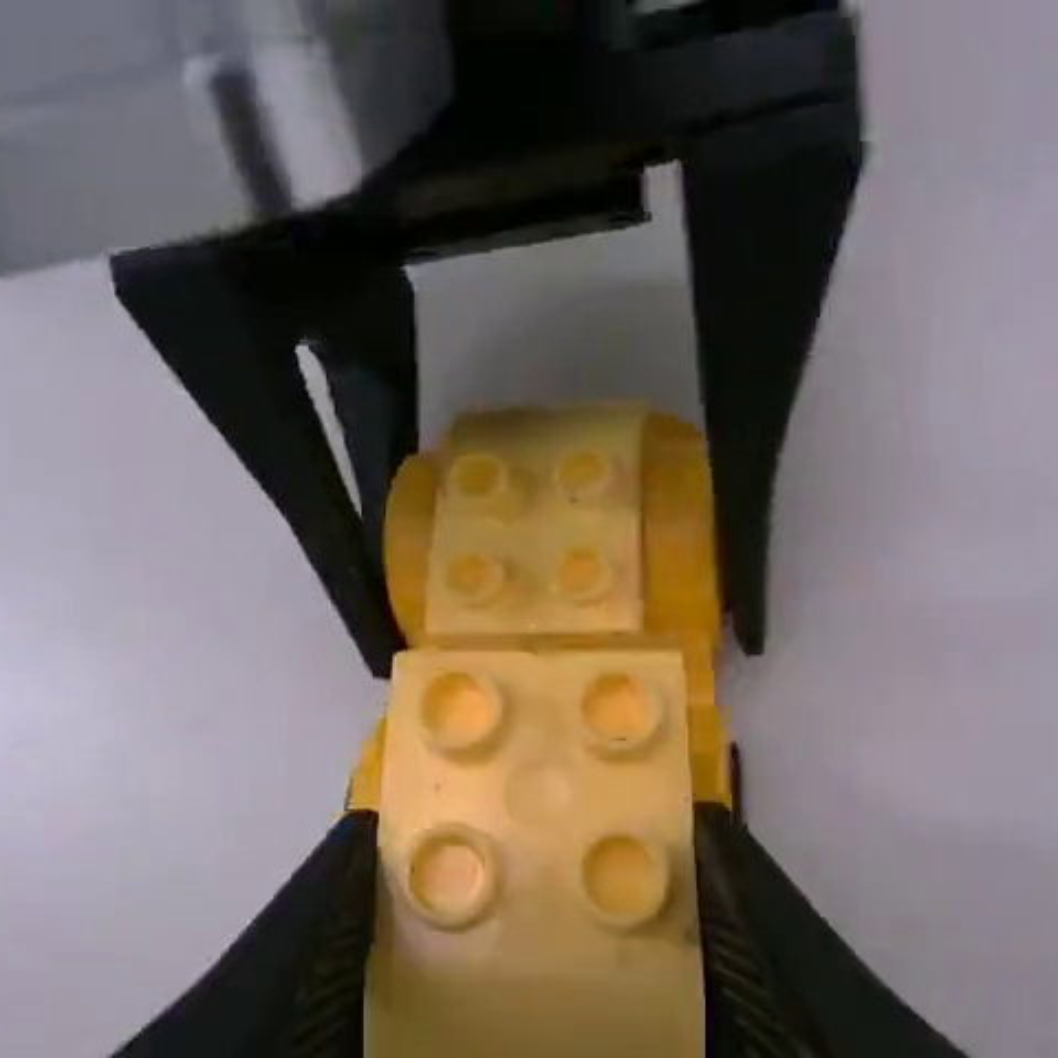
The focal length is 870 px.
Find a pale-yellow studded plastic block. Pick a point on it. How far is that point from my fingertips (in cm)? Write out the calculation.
Where the fingertips would meet: at (546, 856), depth ≈ 9.5 cm
Pale-yellow studded plastic block: at (534, 913), depth ≈ 8.0 cm
Forward = object depth − fingertip depth = 8.0 − 9.5 = -1.5 cm
Right of the fingertips ≈ -0.1 cm
Down from the fingertips ≈ 0.0 cm
Total distance = √(forward² + right² + down²) = √((-1.5)² + (-0.1)² + 0.0²) = 1.5 cm
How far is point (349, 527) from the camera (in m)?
0.136
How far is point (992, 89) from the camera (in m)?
0.192
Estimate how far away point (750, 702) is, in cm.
14.9
